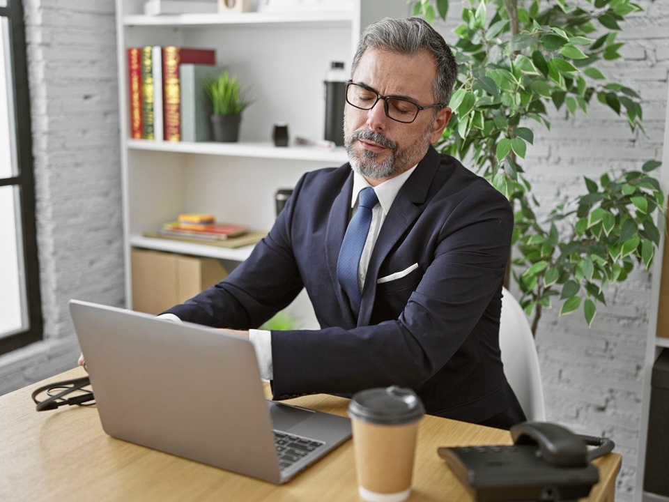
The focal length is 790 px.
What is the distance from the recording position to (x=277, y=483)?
1.05 meters

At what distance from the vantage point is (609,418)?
2631 mm

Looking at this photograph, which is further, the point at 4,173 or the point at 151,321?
the point at 4,173

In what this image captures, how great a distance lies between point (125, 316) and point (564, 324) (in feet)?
6.24

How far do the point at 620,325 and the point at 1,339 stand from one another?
210 centimetres

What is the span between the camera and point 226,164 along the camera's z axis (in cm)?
314

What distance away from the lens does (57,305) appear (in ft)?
9.46

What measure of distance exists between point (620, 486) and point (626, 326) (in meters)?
0.55

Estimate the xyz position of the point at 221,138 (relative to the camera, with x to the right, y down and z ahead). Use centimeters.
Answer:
(-40, -40, 283)

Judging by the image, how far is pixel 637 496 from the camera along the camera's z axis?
2.15 metres

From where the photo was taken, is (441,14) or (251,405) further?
(441,14)

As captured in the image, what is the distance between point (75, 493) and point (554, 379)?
1997 mm

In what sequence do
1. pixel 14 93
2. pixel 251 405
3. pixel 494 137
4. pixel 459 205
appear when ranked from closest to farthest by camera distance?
1. pixel 251 405
2. pixel 459 205
3. pixel 494 137
4. pixel 14 93

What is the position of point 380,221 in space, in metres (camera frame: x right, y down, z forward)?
(0.10, -0.06, 1.66)

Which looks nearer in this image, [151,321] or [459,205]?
[151,321]

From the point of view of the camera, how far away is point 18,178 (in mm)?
2766

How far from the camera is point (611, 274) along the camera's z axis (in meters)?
2.10

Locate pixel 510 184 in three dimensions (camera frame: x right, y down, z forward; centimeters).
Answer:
(46, -17, 206)

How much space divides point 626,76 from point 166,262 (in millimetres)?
1719

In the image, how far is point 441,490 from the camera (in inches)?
40.5

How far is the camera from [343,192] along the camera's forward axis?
173 centimetres

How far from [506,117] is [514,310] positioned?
55cm

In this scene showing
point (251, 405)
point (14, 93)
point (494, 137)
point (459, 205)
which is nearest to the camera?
point (251, 405)
